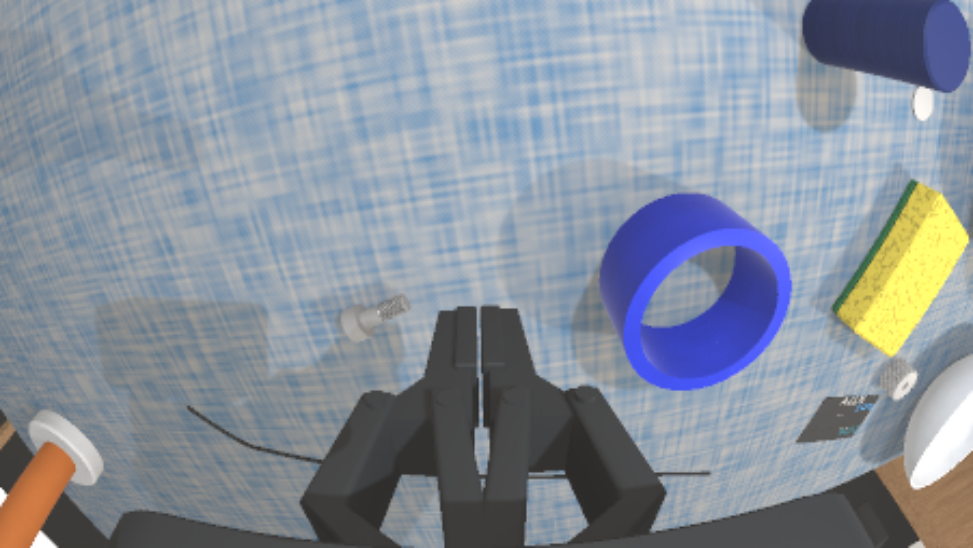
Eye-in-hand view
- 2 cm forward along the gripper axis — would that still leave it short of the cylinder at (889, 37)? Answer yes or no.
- Yes
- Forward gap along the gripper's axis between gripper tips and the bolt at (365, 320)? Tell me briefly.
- Roughly 9.3 cm ahead of the tips.
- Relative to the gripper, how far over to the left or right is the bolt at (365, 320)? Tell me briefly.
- 5.8 cm left, roughly.
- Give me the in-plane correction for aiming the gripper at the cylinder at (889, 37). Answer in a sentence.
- Jog 17.1 cm right and 10.4 cm up.
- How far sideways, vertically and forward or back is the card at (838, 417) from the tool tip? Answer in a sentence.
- It needs 32.0 cm right, 19.2 cm down and 10.9 cm forward.
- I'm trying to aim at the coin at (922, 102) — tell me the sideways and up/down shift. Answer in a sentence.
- 28.8 cm right and 8.0 cm up should do it.
